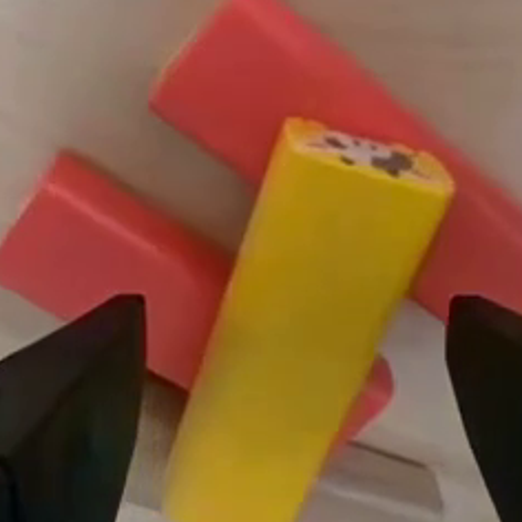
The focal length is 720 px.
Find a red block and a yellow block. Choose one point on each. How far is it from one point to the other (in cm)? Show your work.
Red block: pixel (259, 71), depth ~ 10.8 cm
Yellow block: pixel (352, 200), depth ~ 9.9 cm
Gap in the image plane ~ 2.3 cm
Depth gap = 10.8 - 9.9 = 0.9 cm
Straight-line distance = sqrt(gap in the image plane**2 + depth gap**2) = sqrt(2.3**2 + 0.9**2) = 2.5 cm
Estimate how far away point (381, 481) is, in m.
0.156
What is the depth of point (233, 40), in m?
0.106
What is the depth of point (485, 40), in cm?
11.6
